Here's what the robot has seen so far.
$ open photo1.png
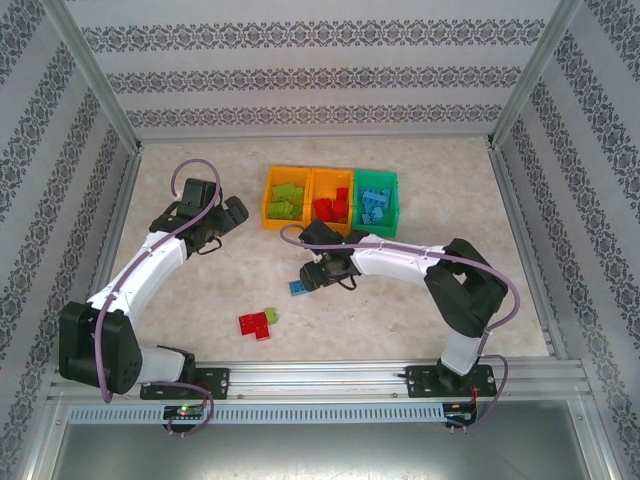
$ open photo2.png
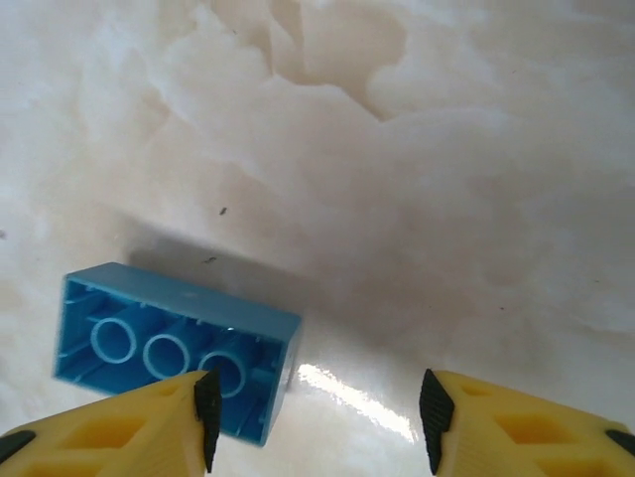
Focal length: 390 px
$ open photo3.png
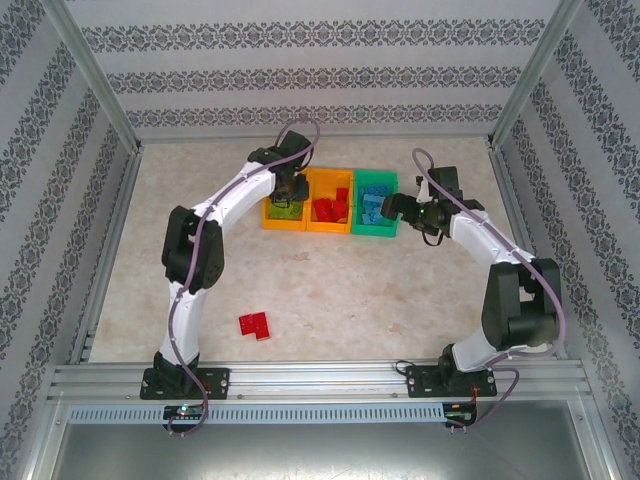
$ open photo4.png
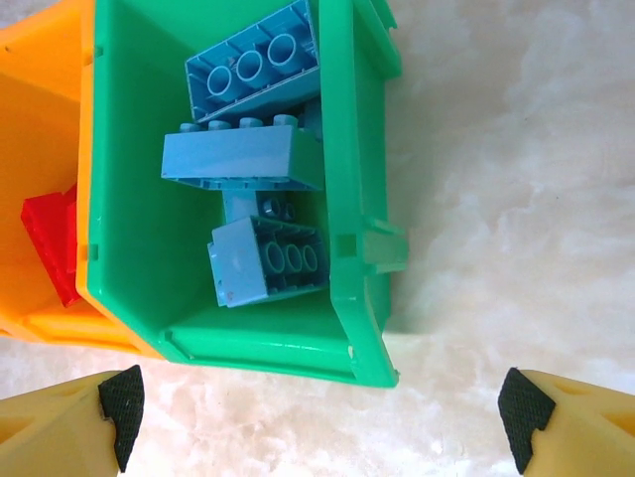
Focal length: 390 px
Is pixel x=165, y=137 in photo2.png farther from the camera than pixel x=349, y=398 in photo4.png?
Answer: No.
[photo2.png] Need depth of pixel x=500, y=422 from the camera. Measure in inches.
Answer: 2.7
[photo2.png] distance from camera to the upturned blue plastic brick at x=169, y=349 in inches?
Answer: 4.3
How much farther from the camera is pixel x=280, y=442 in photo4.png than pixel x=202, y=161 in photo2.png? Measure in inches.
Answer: 3.7
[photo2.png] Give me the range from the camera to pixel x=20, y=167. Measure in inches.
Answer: 5.1
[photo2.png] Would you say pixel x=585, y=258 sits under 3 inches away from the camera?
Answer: No.
